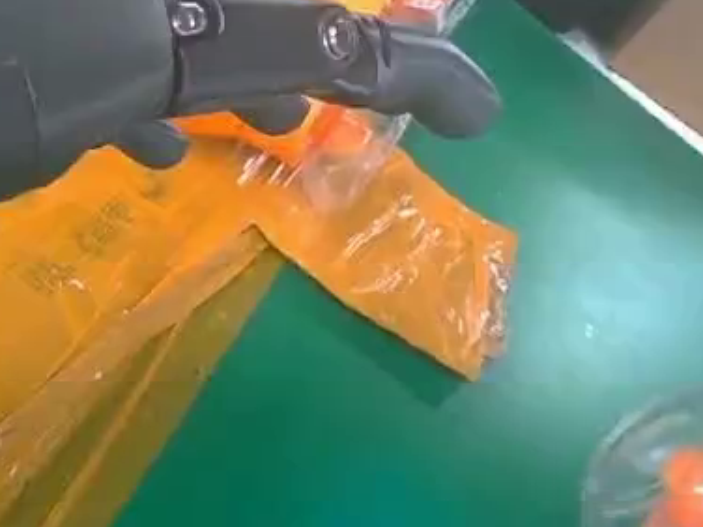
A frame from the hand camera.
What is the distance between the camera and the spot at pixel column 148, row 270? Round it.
About 31 cm.
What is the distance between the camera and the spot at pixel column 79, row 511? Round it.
About 23 cm.
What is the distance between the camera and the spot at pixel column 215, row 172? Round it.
About 36 cm.
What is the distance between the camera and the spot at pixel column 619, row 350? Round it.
About 46 cm.
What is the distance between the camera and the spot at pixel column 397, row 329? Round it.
About 36 cm.
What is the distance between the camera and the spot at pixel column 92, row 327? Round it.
About 28 cm.
